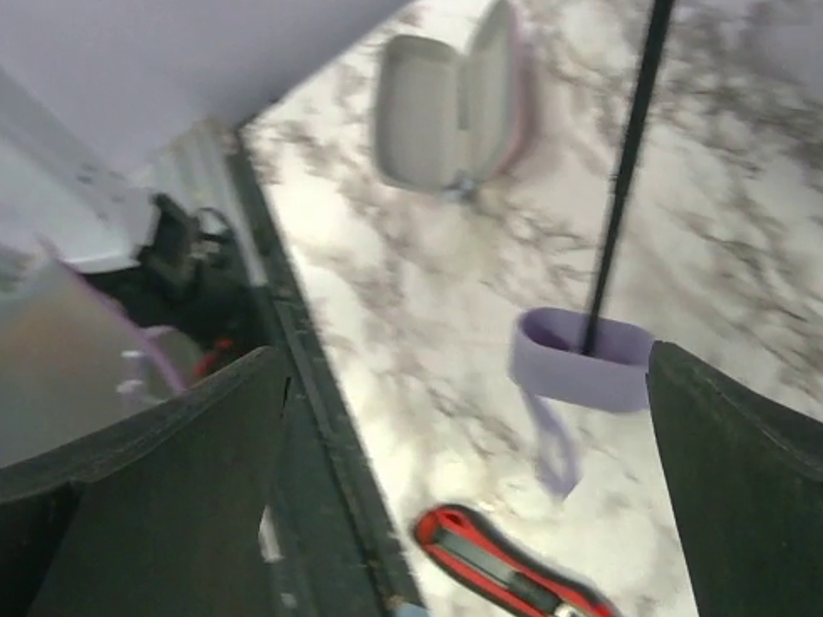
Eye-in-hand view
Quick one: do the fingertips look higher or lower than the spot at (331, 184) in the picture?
Lower
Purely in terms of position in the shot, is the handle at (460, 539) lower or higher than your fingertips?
Lower
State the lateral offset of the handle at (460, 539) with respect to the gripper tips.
Left: 1.4 centimetres
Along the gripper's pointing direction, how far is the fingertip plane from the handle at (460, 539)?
Around 6.1 centimetres
